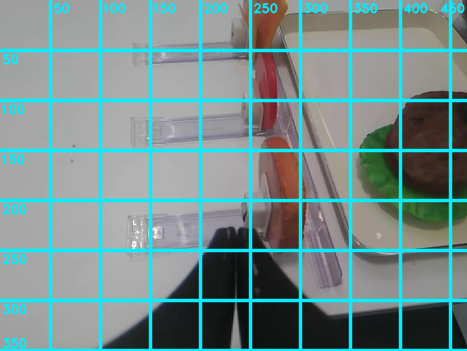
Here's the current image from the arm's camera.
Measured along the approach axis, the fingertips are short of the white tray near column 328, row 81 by 33.6 centimetres.
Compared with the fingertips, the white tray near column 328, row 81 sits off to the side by 11.7 centimetres right.
